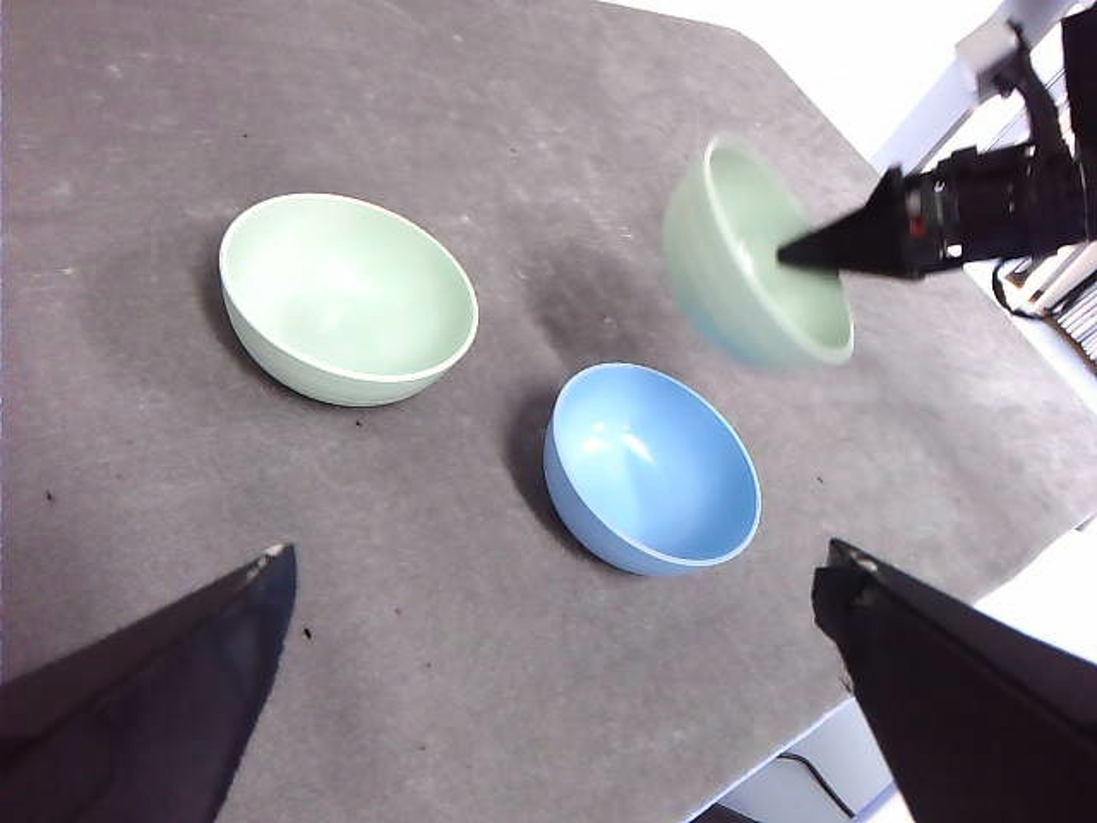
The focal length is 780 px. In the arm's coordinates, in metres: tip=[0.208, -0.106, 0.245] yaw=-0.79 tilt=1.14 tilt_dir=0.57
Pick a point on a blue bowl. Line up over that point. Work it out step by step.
Blue bowl: pixel (648, 472)
Spot straight below the gripper: below the picture
Gap right in the picture ~ 0.168 m
Gap up in the picture ~ 0.239 m
Picture right, in the arm's axes = (cos(yaw), sin(yaw)) = (cos(-0.79), sin(-0.79)) = (0.704, -0.710)
Picture up, in the arm's axes = (-sin(yaw), cos(yaw)) = (0.710, 0.704)
Move = gap right * picture right + gap up * picture up = 0.168 * (0.704, -0.710) + 0.239 * (0.710, 0.704) = (0.288, 0.049) m
Target = tip + move = (0.208, -0.106) + (0.288, 0.049) = (0.496, -0.057) m
Length of the move = sqrt(0.288**2 + 0.049**2) = 0.292 m
Lined up before moving (within 0.02 m)? 0.292 >= 0.02, so no
